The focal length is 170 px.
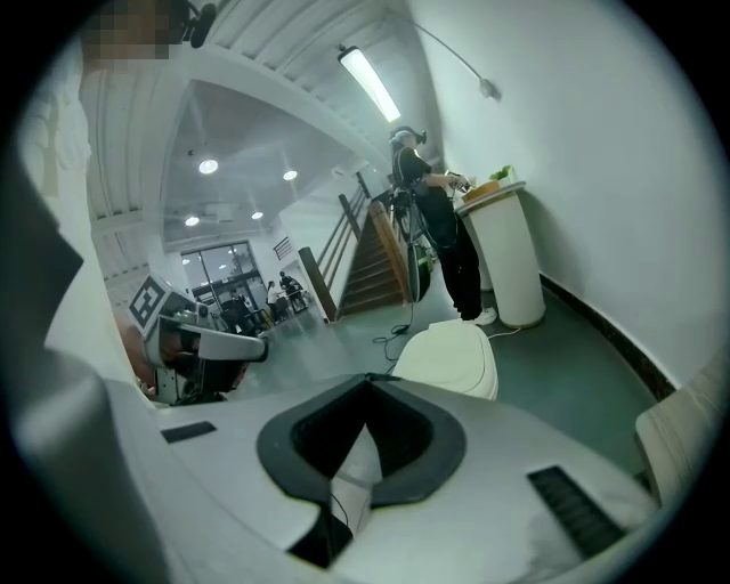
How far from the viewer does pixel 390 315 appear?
2.032 metres

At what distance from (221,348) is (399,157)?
1327 millimetres

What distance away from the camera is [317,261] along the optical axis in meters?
3.006

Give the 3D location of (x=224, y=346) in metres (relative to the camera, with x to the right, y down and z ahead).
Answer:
(-0.149, 0.064, 0.148)

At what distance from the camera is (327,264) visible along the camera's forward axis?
10.433 ft

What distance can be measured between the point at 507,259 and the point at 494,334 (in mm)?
451

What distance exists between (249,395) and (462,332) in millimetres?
2013

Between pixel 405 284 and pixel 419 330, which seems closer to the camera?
pixel 419 330

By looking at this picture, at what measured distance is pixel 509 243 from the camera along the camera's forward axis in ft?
2.402

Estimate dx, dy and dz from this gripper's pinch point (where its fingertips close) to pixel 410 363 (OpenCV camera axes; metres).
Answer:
(0.115, 0.127, 0.269)

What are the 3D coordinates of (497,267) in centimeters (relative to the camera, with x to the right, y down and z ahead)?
(76.3, -10.9, 83.2)

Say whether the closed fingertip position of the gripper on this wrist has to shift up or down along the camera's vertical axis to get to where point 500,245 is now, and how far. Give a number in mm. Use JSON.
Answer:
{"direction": "up", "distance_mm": 273}

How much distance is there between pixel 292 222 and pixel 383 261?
178.9 centimetres

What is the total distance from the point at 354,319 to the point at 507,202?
7.293 feet

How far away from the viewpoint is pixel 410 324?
1.585m

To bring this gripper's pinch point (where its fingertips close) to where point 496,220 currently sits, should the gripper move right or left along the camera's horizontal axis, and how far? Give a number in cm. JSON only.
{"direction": "right", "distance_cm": 70.0}

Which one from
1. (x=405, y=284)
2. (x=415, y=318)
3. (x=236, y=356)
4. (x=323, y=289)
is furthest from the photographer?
(x=323, y=289)

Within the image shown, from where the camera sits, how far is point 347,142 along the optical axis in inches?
84.70

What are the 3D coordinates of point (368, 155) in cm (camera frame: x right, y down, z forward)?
(9.2, -242.7, 273.1)

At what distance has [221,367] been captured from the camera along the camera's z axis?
0.154 m

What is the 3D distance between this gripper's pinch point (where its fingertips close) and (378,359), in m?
1.243

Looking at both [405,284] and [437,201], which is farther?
[405,284]

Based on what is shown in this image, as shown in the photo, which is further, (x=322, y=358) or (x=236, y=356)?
(x=322, y=358)

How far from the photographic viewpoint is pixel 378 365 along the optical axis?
1.163 metres

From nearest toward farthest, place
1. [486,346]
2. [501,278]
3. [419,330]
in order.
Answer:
1. [486,346]
2. [501,278]
3. [419,330]

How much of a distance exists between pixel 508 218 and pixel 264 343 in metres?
1.079

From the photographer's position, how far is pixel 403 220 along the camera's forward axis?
125.6 cm
